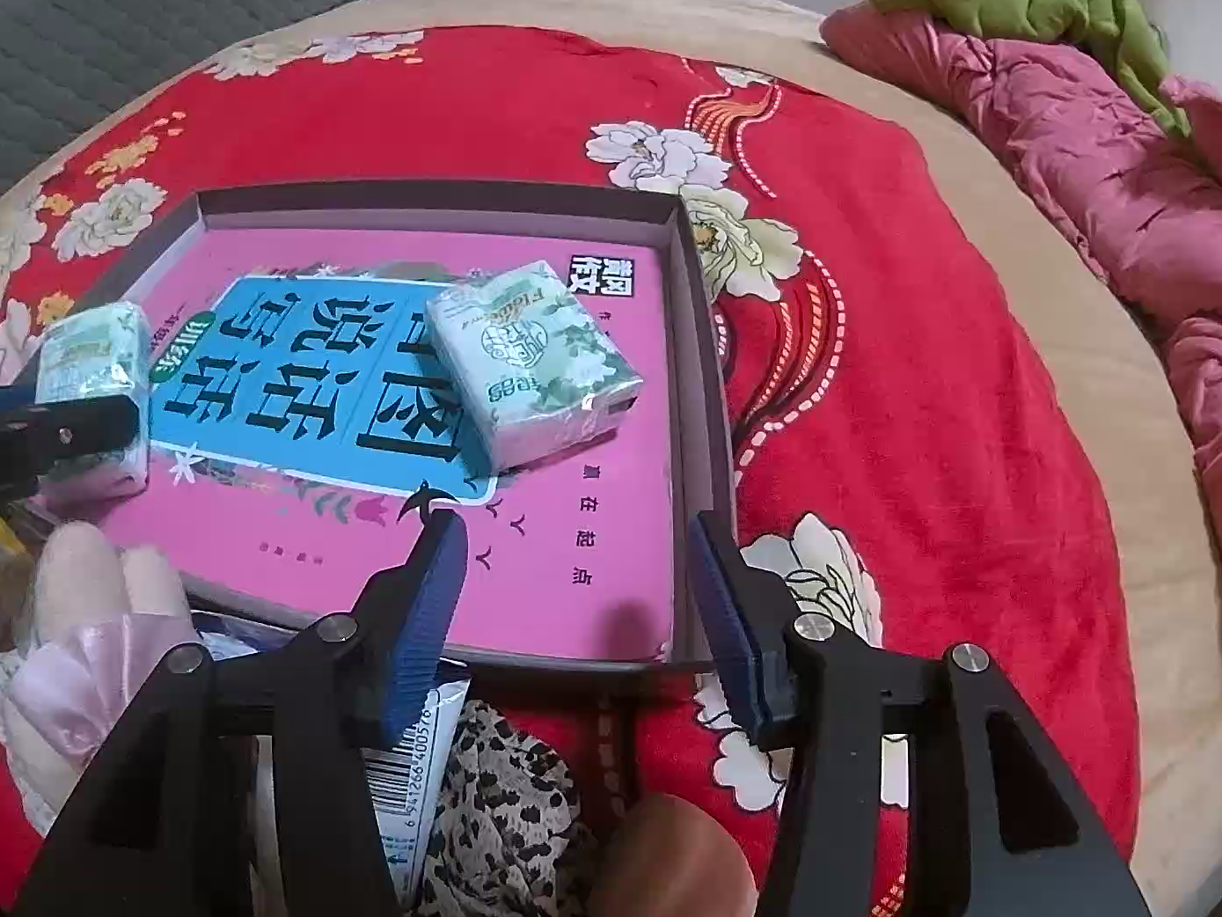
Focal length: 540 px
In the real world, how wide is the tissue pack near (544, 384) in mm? 54 mm
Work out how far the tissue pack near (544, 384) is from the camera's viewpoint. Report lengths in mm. 176 mm
